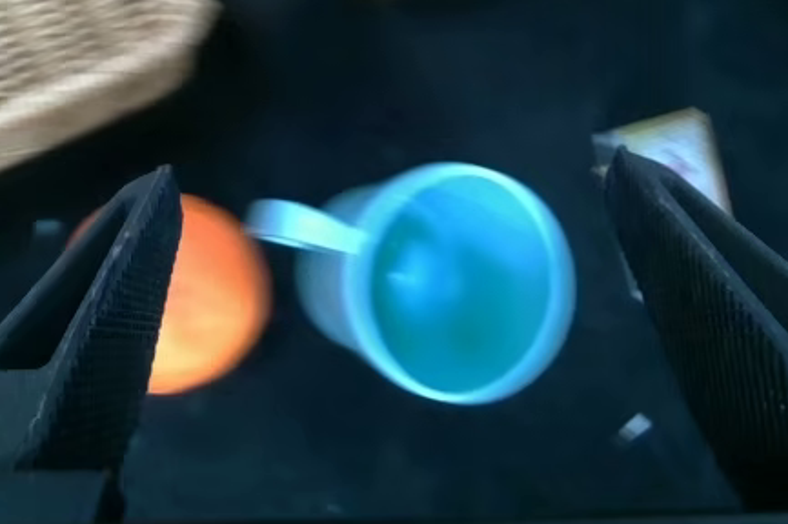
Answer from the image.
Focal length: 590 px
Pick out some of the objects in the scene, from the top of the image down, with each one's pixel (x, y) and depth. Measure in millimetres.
light blue mug: [455, 282], 258 mm
orange ball: [217, 302], 195 mm

